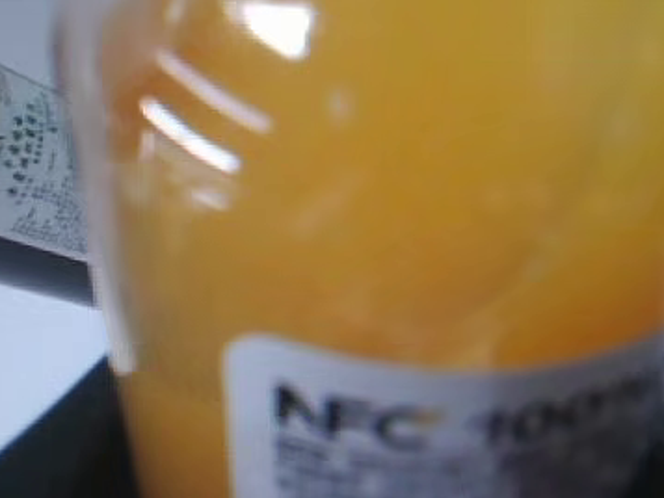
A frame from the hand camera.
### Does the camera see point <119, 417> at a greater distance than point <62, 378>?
No

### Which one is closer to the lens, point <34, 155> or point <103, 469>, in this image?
point <103, 469>

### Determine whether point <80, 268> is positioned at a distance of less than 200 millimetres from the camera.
No

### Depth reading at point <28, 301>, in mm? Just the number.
429

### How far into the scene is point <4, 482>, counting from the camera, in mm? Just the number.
86

